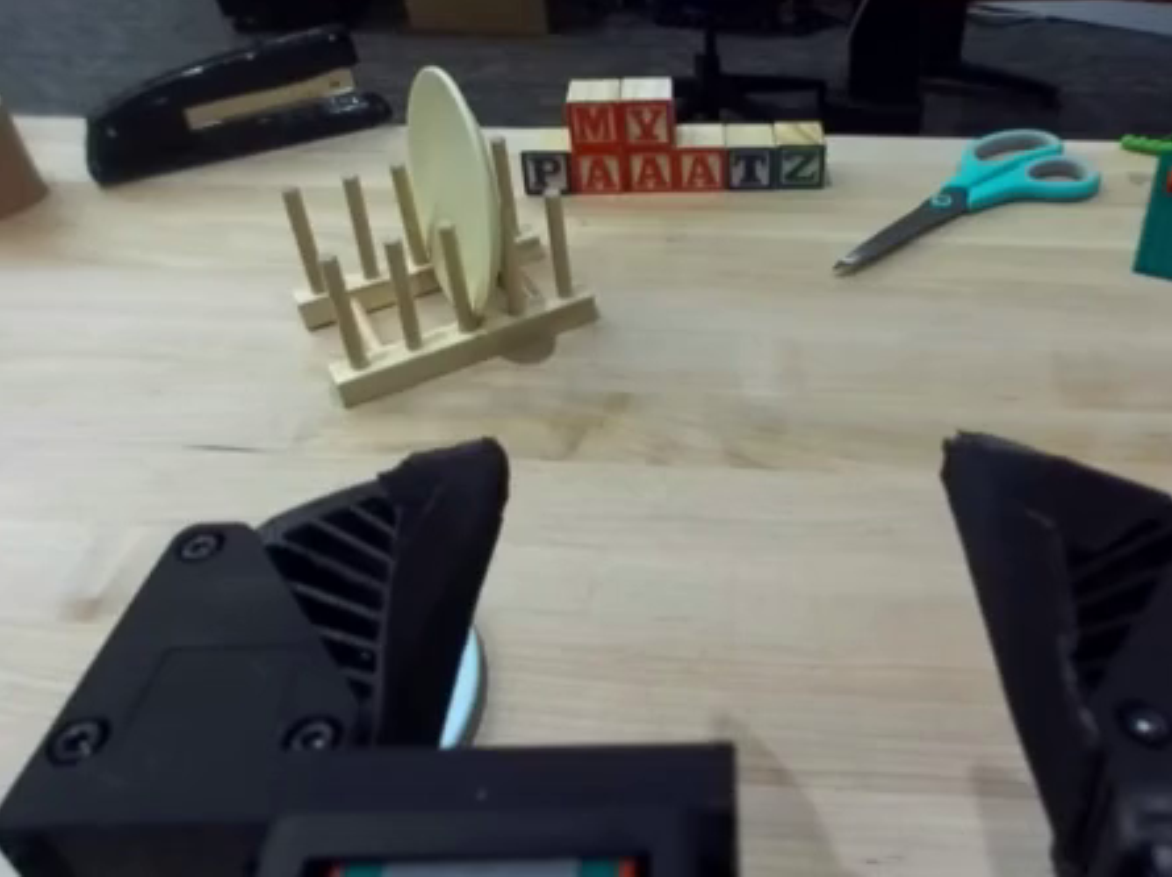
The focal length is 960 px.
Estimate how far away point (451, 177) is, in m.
0.429
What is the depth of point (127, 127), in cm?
58.6
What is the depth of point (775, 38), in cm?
300.7
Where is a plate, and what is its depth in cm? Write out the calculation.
Pixel: (454, 183)
Edge pixels: (427, 67), (482, 311)
Apparent size = sqrt((482 - 427)^2 + (311 - 67)^2) = 250 px
Real size ≈ 11.1 cm
Distance from the camera = focal length * real size / apparent size = 960 * 11.1 / 250 = 42.6 cm
